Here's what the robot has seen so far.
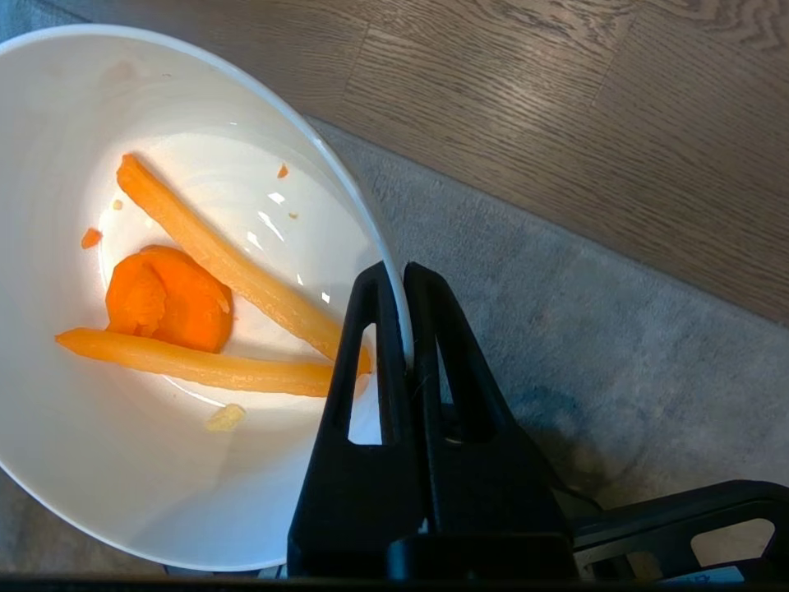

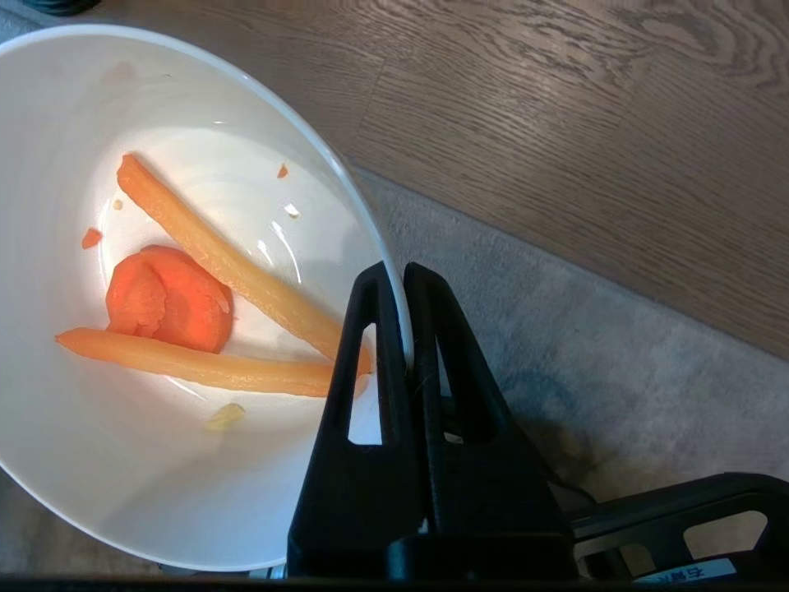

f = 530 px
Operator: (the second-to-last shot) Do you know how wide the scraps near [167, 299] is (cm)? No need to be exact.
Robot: 4 centimetres.
